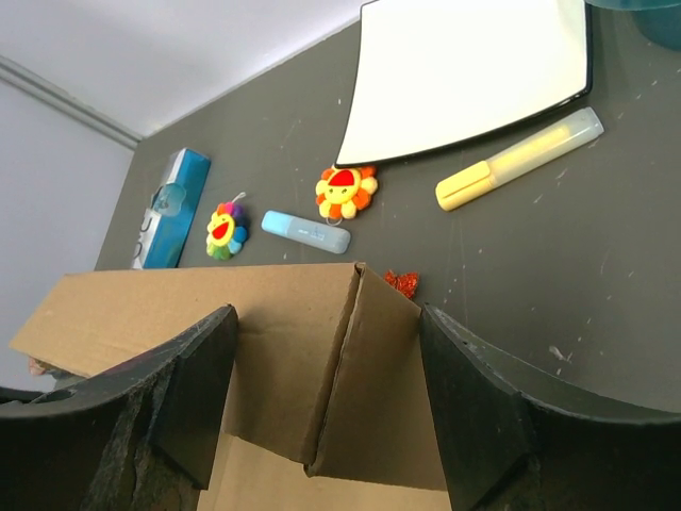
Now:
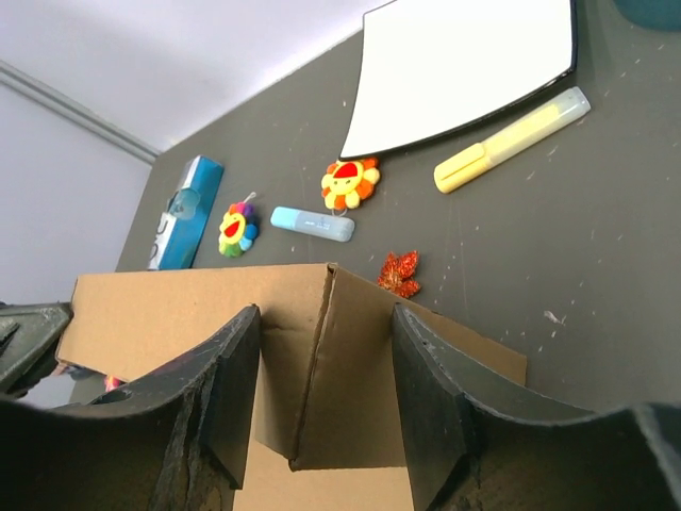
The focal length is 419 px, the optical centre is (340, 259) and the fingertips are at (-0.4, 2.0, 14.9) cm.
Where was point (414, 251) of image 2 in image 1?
[414, 271]
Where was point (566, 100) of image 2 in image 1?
[578, 121]
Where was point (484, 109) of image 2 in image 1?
[491, 124]
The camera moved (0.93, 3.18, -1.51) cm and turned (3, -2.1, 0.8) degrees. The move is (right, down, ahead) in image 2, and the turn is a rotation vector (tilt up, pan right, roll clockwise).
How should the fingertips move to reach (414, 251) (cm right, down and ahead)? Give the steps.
Same point in image 1: (414, 271)
Lens distortion: small
Without the rotation = (414, 271) rotated by (-3, 2.1, -0.8) degrees = (430, 292)
Disparity in y = 292 - 251 = 41 px
Pixels from centre = 292 - 259 = 33 px
Depth = (focal length · move down - pixels from centre · move ahead) / disparity = (419 · 3.18 - 33 · (-1.51)) / 41 = (1332.42 - (-49.83)) / 41 = 1382.25 / 41 = 33.7 cm
Right of the camera = (x - centre x) · depth / focal length = (414 - 340) · 33.7 / 419 = 6.0 cm
Down from the camera = (y - centre y) · depth / focal length = (251 - 259) · 33.7 / 419 = -0.6 cm
Offset = (right, down, depth) - fingertips = (6.0, -0.6, 33.7) - (-0.4, 2.0, 14.9) = (6.4, -2.6, 18.8) cm
Would closing now pinch that exact spot? no
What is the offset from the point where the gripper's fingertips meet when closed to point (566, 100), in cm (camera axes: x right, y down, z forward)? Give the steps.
Same point in image 1: (578, 121)
Lens distortion: small
Without the rotation = (578, 121) rotated by (-3, 2.1, -0.8) degrees = (593, 139)
Disparity in y = 139 - 100 = 39 px
Pixels from centre = 139 - 259 = -120 px
Depth = (focal length · move down - pixels from centre · move ahead) / disparity = (419 · 3.18 - (-120) · (-1.51)) / 39 = (1332.42 - 181.2) / 39 = 1151.22 / 39 = 29.5 cm
Right of the camera ≈ 16.2 cm
Down from the camera ≈ -11.3 cm
Offset = (right, down, depth) - fingertips = (16.2, -11.3, 29.5) - (-0.4, 2.0, 14.9) = (16.6, -13.3, 14.6) cm
Would closing now pinch that exact spot? no
